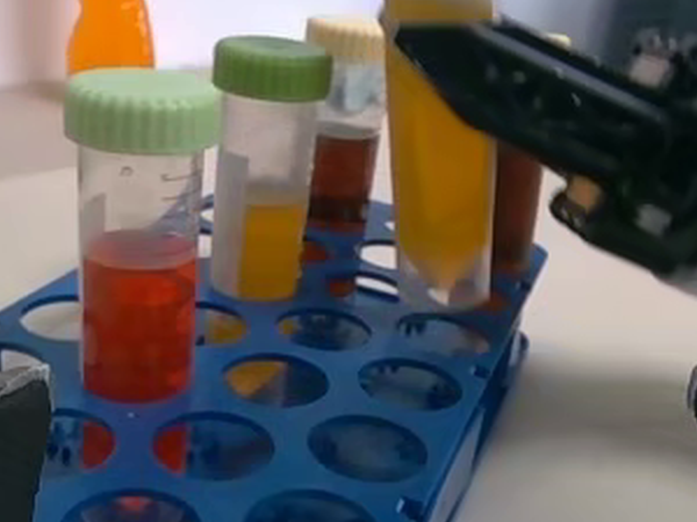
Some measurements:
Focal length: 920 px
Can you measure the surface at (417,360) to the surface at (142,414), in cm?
My estimate is 8.1cm.

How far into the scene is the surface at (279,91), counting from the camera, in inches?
9.9in.

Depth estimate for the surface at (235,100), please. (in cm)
The depth is 25.7cm.

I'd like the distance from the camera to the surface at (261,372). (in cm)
Its depth is about 24.6cm.

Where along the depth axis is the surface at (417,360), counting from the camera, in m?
Looks like 0.255m.

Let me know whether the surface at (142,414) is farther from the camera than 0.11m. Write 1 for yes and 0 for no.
1

